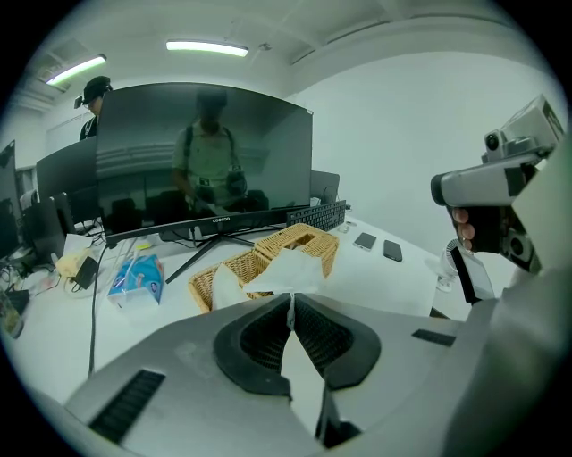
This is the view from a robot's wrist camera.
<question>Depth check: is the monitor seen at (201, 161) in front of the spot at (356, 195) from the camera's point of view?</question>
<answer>yes</answer>
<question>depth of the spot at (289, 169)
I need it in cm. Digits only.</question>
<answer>40.2</answer>
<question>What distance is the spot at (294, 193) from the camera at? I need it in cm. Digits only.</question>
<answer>44.0</answer>
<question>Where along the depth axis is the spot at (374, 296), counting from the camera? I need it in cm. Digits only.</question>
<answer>27.2</answer>
